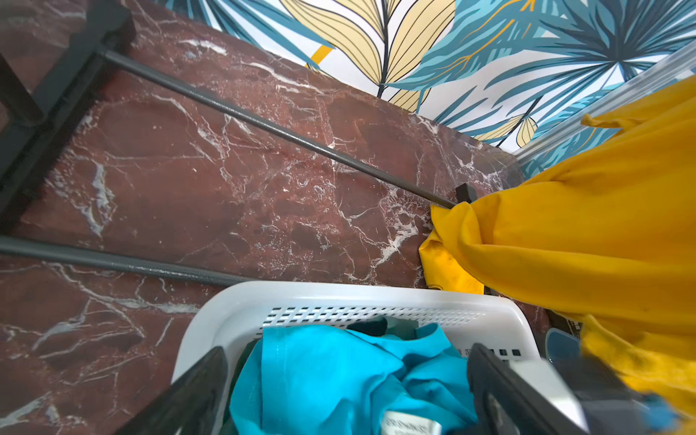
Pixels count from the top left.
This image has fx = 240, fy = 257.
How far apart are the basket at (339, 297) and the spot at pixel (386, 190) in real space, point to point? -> distance from the basket at (339, 297) to the spot at pixel (386, 190) is roughly 0.25 meters
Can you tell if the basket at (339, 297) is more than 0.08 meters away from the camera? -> Yep
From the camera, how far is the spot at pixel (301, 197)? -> Along the camera's viewing axis, the spot at pixel (301, 197) is 0.32 meters out.
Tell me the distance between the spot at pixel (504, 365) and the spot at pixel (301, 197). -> The spot at pixel (504, 365) and the spot at pixel (301, 197) are 0.28 meters apart.
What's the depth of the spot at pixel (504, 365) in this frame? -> In this image, the depth of the spot at pixel (504, 365) is roughly 0.08 meters.
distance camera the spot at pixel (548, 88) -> The estimated depth of the spot at pixel (548, 88) from the camera is 0.56 meters.
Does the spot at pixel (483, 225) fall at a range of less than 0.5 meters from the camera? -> Yep
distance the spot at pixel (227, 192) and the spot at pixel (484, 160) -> The distance from the spot at pixel (227, 192) to the spot at pixel (484, 160) is 0.61 meters.
